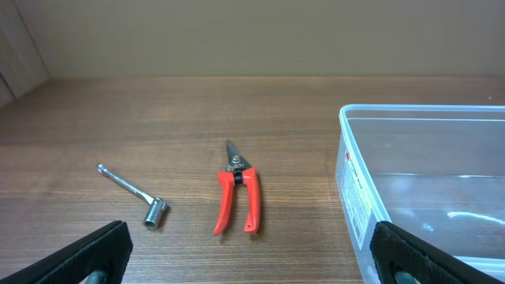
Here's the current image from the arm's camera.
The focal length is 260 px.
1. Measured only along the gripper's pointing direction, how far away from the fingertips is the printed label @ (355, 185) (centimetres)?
11.1
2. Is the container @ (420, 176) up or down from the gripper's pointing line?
down
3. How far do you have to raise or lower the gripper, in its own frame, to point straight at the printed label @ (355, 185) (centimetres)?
down by 5.8
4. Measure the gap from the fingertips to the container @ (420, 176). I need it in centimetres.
32.5
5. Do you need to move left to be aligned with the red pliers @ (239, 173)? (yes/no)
Yes
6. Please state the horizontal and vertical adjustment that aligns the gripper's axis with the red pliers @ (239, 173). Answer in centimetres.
left by 1.8 and down by 11.3
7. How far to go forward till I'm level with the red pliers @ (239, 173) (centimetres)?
21.5
